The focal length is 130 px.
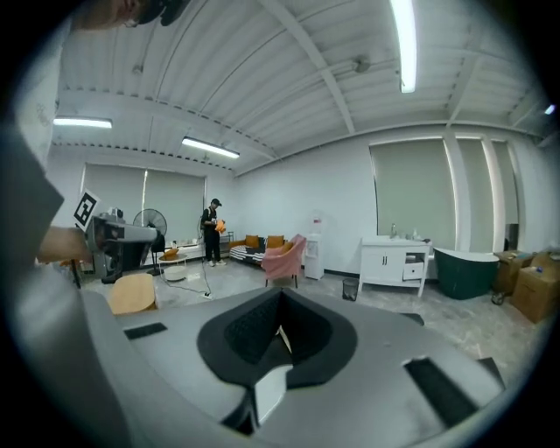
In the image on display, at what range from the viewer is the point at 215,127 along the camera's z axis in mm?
1962

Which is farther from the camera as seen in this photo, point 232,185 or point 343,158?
point 232,185

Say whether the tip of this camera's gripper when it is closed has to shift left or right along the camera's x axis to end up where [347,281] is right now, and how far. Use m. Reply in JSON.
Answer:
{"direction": "right", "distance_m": 0.999}

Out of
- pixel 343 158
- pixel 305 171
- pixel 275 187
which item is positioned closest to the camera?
pixel 343 158

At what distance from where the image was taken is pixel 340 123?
2.067m

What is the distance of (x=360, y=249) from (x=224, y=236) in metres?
3.852

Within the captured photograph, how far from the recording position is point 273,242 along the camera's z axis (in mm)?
3266

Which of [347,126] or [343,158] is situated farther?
[343,158]

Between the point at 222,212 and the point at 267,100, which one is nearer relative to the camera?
the point at 267,100

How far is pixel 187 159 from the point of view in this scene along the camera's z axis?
3252 millimetres

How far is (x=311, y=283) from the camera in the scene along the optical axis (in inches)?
89.04

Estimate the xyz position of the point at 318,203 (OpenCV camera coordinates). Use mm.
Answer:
(826, -360, 2779)

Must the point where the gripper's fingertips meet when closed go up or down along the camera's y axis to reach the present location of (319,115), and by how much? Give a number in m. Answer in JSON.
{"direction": "up", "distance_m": 1.898}

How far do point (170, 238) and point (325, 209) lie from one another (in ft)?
13.990

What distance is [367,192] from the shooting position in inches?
85.10

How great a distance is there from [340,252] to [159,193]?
483.5cm

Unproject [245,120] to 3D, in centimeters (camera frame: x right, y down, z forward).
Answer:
(-61.7, -178.5, 198.5)

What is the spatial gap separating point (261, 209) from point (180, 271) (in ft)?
8.454

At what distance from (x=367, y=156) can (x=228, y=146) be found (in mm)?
3124

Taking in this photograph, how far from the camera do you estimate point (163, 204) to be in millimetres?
3000

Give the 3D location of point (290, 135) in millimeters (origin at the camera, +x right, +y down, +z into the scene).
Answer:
(238, -1840, 2560)

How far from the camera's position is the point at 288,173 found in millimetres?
3242

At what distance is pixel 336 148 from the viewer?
97.35 inches

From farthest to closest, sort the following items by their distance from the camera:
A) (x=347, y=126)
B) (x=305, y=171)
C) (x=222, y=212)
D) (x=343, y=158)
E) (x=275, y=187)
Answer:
(x=222, y=212)
(x=275, y=187)
(x=305, y=171)
(x=343, y=158)
(x=347, y=126)

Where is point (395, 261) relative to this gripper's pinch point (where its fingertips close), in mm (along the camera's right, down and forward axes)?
(1656, 538, 1379)

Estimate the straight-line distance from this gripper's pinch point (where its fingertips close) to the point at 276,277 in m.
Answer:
2.079

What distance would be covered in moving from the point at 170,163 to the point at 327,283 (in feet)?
15.984
